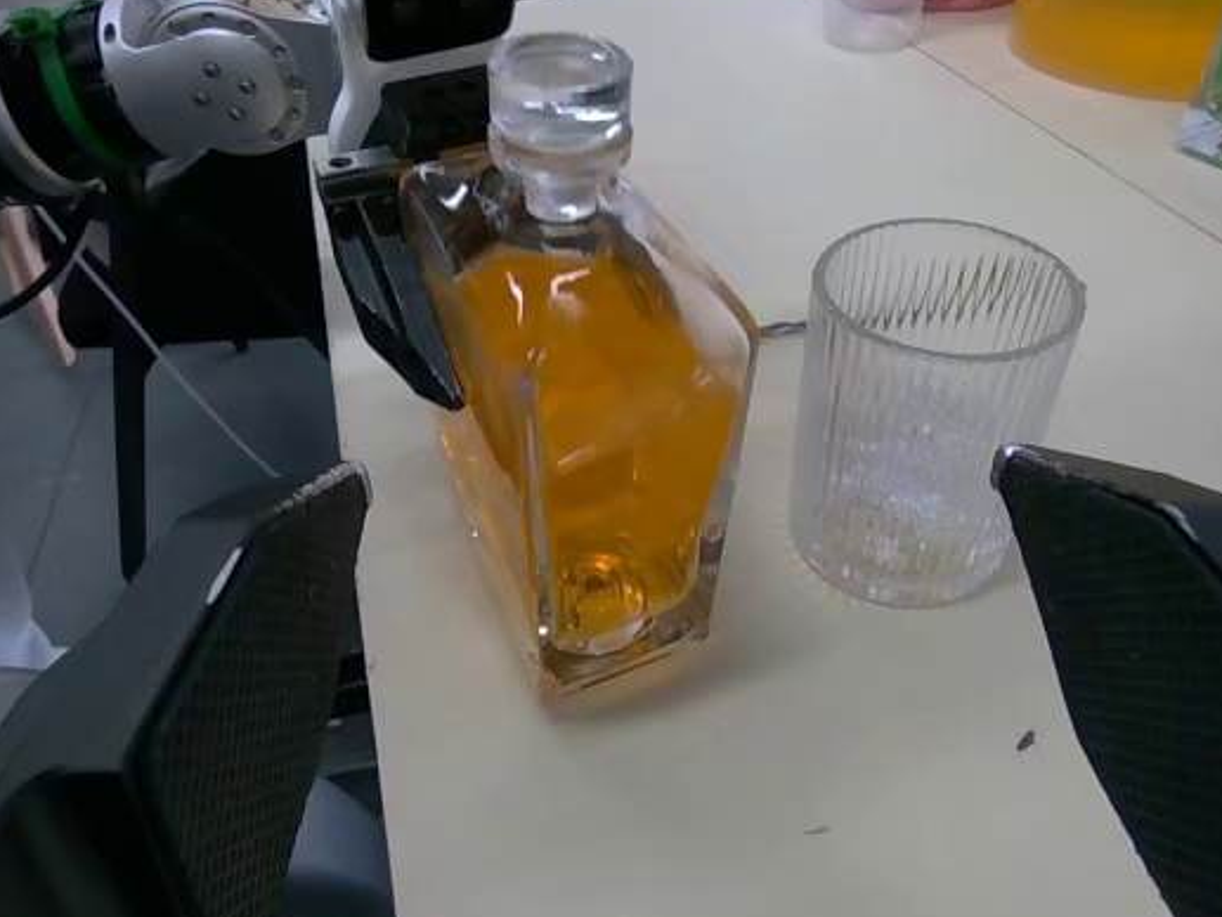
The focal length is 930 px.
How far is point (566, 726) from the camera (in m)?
0.25
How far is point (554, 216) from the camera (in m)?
0.18
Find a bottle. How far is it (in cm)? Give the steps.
Position in the image: (603, 350)
Edge pixels: (465, 388), (740, 303)
Span in the image = √((740 − 465)² + (388 − 303)²) = 288 px
Physical span ≈ 6.3 cm
Depth = focal length × physical span ÷ span in the image = 930 × 6.3 ÷ 288 = 20.3 cm
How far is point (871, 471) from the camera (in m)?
0.25
